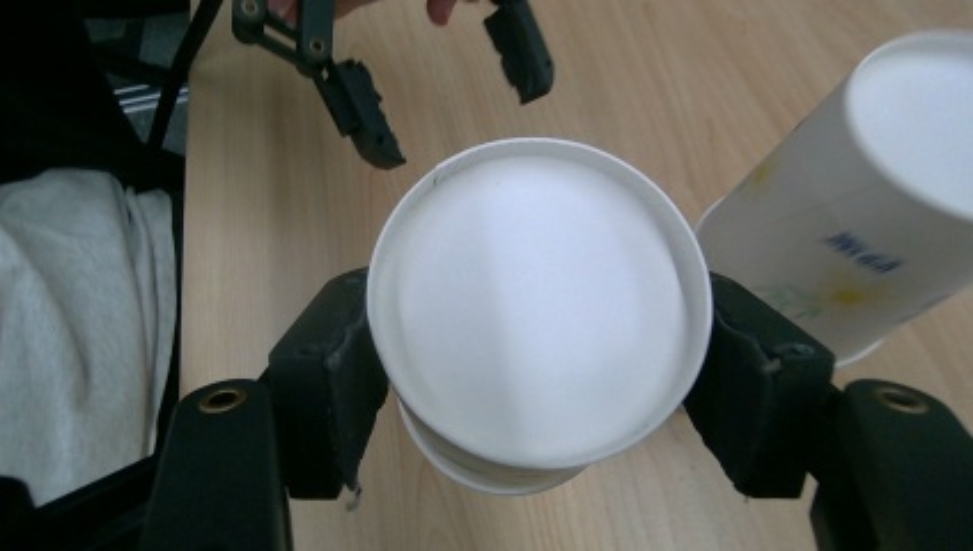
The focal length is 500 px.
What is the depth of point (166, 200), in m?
0.357
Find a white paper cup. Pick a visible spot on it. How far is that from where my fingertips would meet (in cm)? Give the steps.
Where the fingertips would meet: pixel (525, 304), depth ~ 11.2 cm
White paper cup: pixel (542, 308), depth ~ 8.3 cm
Ahead = object depth - fingertip depth = 8.3 - 11.2 = -2.9 cm
Right of the fingertips ~ 0.1 cm
Down from the fingertips ~ -0.1 cm
Distance = sqrt(ahead**2 + right**2 + down**2) = sqrt((-2.9)**2 + 0.1**2 + (-0.1)**2) = 2.9 cm
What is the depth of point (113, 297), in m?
0.273
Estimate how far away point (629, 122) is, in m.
0.333
